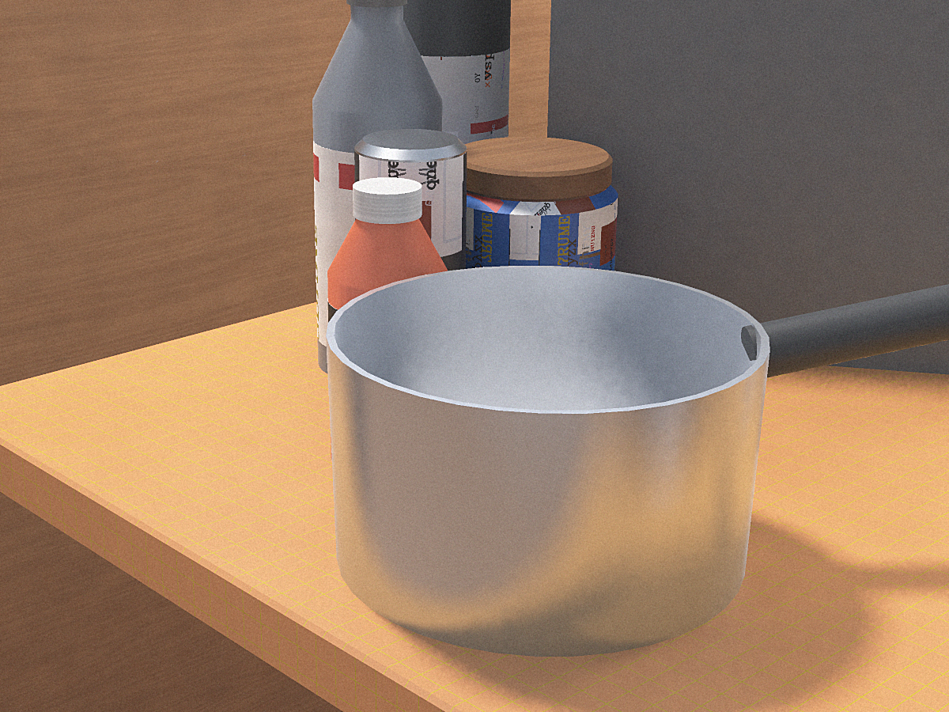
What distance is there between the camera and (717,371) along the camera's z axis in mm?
658

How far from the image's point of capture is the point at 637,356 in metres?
0.69

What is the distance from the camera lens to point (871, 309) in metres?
0.62

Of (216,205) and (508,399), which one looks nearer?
(508,399)

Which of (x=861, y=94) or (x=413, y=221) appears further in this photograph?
(x=861, y=94)

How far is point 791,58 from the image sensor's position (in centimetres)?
80.3

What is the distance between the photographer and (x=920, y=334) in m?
0.62

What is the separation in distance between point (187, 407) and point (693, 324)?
0.870 feet

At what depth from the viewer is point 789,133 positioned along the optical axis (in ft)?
2.68

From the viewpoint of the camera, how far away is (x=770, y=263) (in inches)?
33.08

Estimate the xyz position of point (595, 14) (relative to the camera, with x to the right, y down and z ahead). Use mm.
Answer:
(62, -174, 813)

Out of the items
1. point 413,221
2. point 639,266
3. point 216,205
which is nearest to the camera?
point 413,221

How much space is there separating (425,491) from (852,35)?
1.228ft

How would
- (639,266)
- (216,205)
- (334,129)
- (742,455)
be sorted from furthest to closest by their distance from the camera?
1. (216,205)
2. (639,266)
3. (334,129)
4. (742,455)

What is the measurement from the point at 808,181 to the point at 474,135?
7.41 inches

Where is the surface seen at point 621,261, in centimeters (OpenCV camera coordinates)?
(7.9, -5.1, 85.4)

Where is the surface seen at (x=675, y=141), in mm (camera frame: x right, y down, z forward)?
(105, -112, 827)

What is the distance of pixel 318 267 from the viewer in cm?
82.0

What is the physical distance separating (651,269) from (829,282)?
0.308 feet

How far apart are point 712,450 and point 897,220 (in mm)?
307

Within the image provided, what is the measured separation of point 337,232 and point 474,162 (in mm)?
80

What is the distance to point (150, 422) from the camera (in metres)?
0.77

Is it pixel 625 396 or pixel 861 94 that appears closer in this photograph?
pixel 625 396
